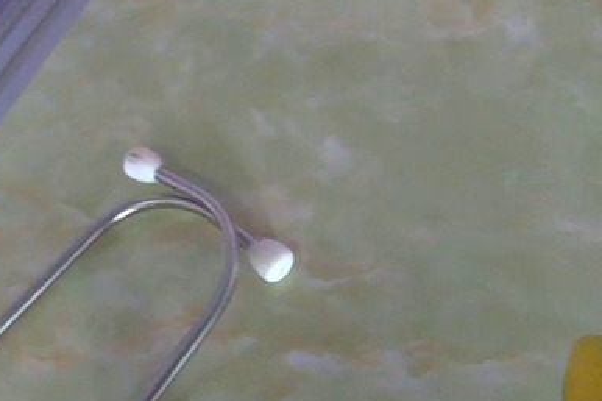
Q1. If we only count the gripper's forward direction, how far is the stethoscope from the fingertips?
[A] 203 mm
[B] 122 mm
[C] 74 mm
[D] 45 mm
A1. [C] 74 mm

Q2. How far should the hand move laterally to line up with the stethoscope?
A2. 3 mm to the right.

